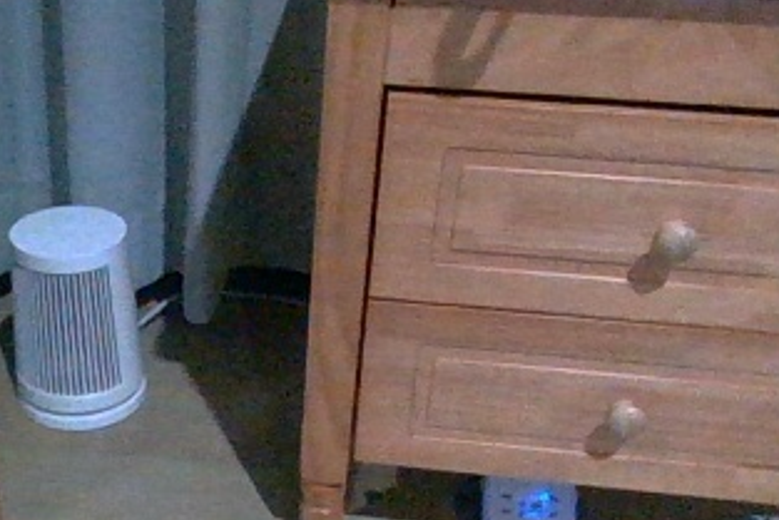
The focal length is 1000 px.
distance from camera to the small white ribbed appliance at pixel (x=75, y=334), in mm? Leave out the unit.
938
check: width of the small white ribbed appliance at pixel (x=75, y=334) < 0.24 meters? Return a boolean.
true
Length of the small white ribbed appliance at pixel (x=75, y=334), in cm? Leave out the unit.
21.9
